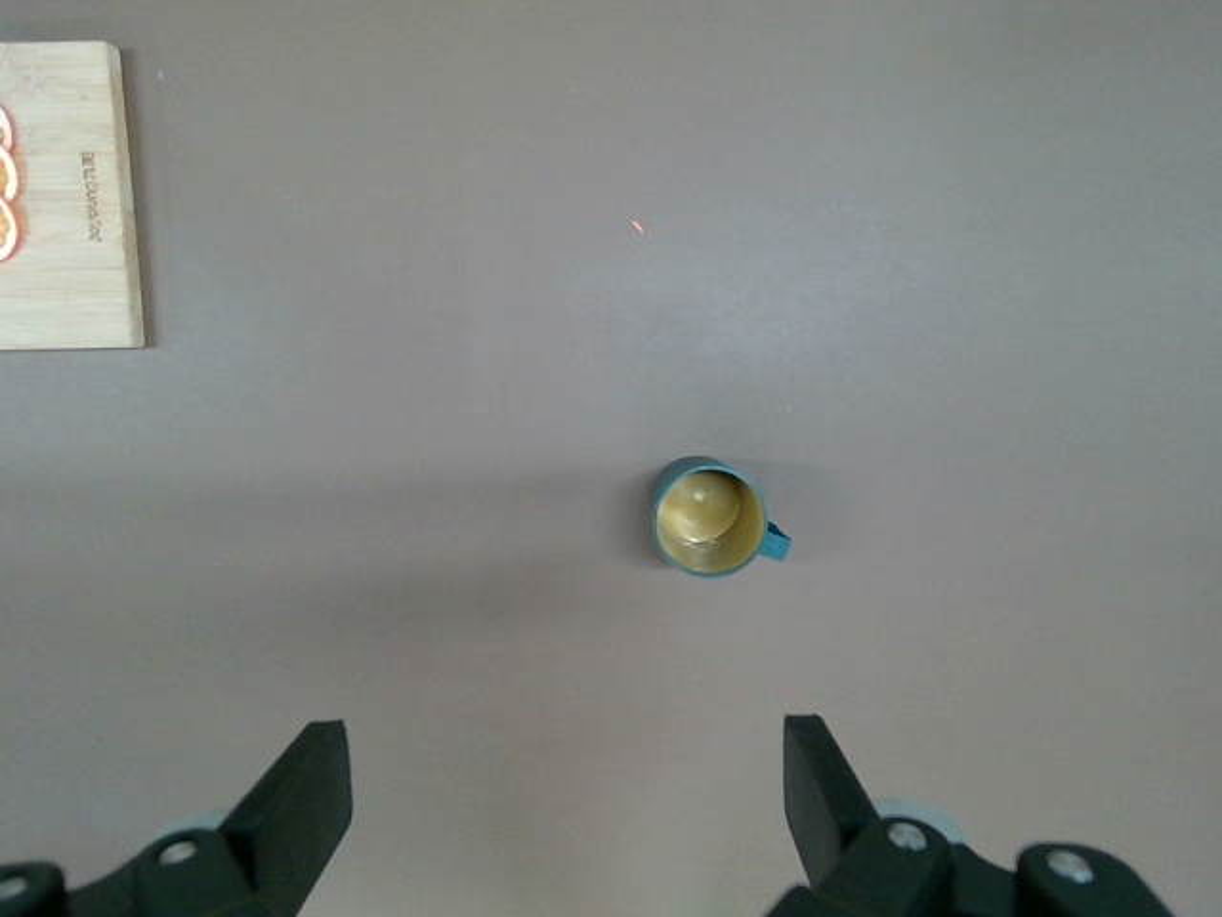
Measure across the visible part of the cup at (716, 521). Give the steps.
Real size: about 9.2 cm
Opposite edges: (698, 457), (731, 573)
Size in pixels = sqrt((731 - 698)^2 + (573 - 457)^2) = 121 px
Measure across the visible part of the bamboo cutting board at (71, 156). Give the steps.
Real size: about 23.7 cm
Opposite edges: (71, 42), (71, 346)
Size in pixels = 346 - 42 = 304 px
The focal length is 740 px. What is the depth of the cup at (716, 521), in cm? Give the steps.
Depth = focal length * real size / size in pixels = 740 * 9.2 / 121 = 56.3 cm
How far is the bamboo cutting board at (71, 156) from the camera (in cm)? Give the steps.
Depth = focal length * real size / size in pixels = 740 * 23.7 / 304 = 57.7 cm
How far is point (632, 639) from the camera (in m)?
0.636
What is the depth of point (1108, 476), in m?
0.608
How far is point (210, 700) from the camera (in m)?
0.652
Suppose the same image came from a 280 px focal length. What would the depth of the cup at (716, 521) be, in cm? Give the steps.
Depth = focal length * real size / size in pixels = 280 * 9.2 / 121 = 21.3 cm
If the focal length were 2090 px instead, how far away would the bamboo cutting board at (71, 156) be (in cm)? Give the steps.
Depth = focal length * real size / size in pixels = 2090 * 23.7 / 304 = 162.9 cm
